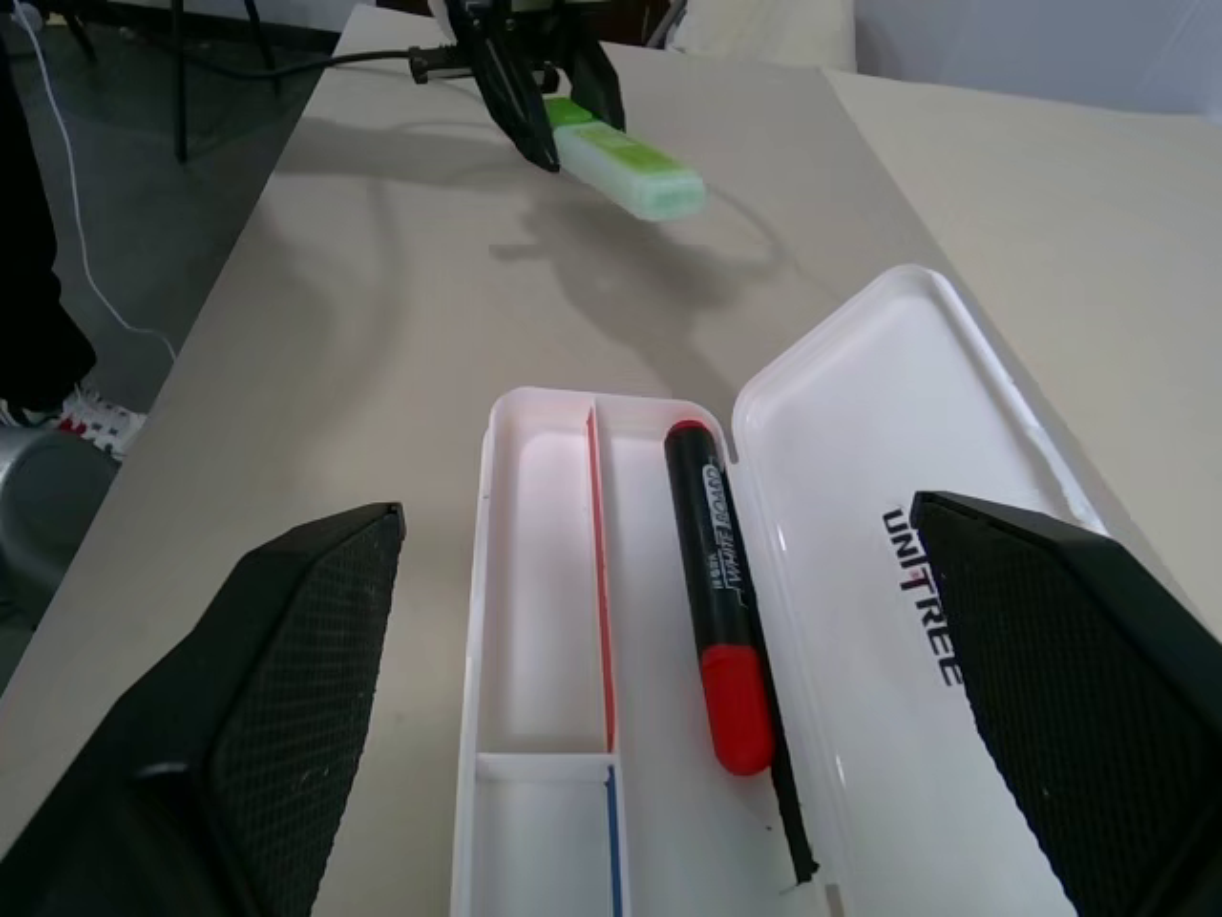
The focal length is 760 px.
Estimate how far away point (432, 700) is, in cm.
21.4
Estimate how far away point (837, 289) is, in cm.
37.4
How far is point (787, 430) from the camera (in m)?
0.257
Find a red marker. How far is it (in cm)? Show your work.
Pixel: (720, 595)
Edges: (690, 602), (750, 592)
Size in pixels = √((750 − 690)² + (602 − 592)²) = 61 px
Real size ≈ 1.9 cm
Depth = focal length × real size ÷ size in pixels = 760 × 1.9 ÷ 61 = 23.7 cm
